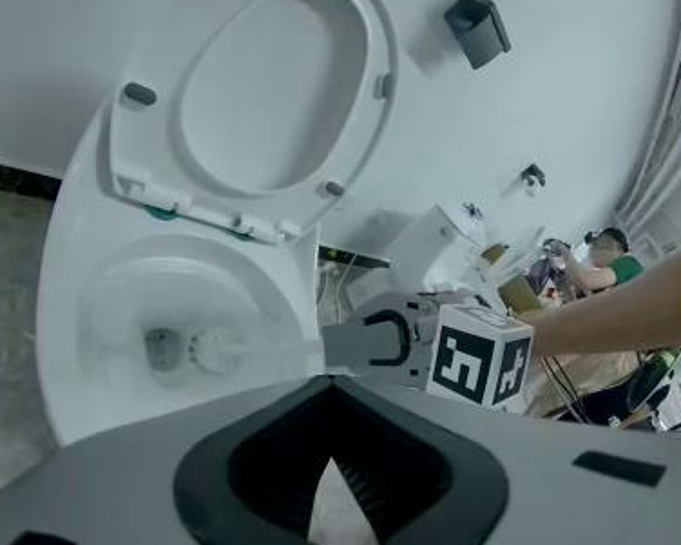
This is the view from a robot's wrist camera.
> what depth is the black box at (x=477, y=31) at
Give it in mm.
It's about 508 millimetres away.
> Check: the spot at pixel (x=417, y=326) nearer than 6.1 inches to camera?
no
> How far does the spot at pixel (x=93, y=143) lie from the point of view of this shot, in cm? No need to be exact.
The camera is 24 centimetres from the spot at pixel (x=93, y=143).
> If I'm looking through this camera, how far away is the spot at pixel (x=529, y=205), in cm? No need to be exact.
181 centimetres from the camera.
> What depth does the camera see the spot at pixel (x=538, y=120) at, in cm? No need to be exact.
Estimated at 104 centimetres.
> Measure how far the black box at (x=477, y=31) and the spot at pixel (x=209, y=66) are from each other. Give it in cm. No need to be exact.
Estimated: 68 centimetres.
